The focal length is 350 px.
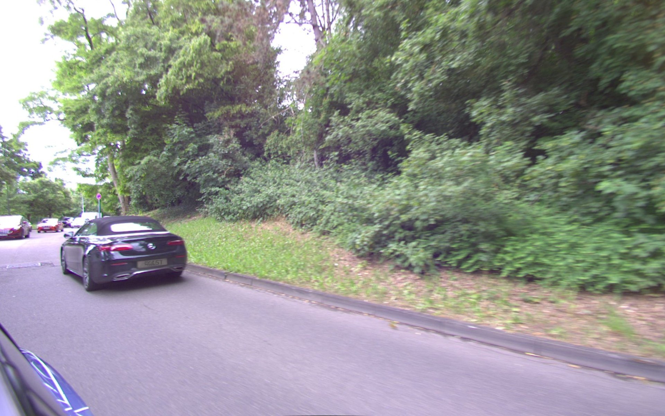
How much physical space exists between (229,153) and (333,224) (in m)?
8.22

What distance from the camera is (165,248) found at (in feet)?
20.5

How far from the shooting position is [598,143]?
4984mm

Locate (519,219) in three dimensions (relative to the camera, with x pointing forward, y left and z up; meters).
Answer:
(5.70, -3.17, -0.21)

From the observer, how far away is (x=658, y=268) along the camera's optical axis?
396 centimetres

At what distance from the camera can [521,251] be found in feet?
16.3

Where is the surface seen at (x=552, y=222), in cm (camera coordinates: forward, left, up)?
(522, -339, -23)

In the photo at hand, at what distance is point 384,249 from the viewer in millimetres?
6739

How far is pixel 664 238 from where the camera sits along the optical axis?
13.0 feet

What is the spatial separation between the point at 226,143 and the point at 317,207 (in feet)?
22.7

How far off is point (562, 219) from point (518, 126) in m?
2.11

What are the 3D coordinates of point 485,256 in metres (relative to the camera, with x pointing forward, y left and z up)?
(5.37, -2.45, -0.75)

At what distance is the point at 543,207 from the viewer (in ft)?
19.2

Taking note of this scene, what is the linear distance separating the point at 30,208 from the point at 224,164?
52933 millimetres

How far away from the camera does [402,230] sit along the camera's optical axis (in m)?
6.35

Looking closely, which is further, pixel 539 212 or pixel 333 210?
pixel 333 210

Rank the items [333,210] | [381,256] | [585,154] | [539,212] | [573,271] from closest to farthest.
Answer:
[573,271] → [585,154] → [539,212] → [381,256] → [333,210]

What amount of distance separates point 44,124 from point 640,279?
25.1 m

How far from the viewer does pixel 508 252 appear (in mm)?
5016

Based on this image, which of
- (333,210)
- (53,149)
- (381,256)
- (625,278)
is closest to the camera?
(625,278)

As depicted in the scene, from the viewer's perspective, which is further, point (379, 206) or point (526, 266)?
point (379, 206)

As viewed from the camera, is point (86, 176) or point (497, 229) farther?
point (86, 176)

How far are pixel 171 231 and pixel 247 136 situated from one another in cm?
1280
